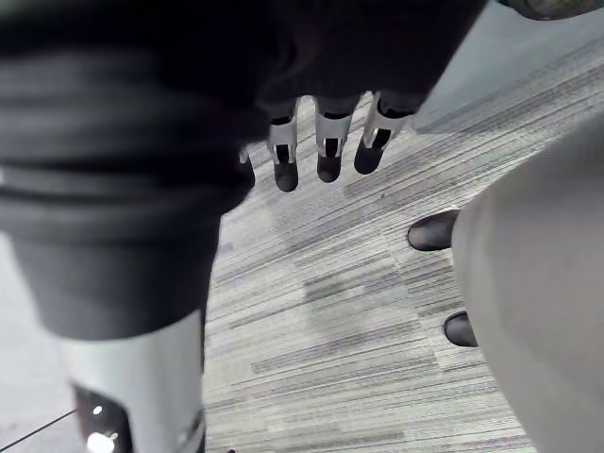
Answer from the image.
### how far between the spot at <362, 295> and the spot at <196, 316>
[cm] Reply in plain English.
Approximately 61.9 centimeters.

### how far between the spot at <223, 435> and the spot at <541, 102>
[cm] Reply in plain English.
Approximately 108.0 centimeters.

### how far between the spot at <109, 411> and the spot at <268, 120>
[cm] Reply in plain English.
Approximately 7.2 centimeters.

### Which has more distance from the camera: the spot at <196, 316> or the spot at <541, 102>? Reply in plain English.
I think the spot at <541, 102>.

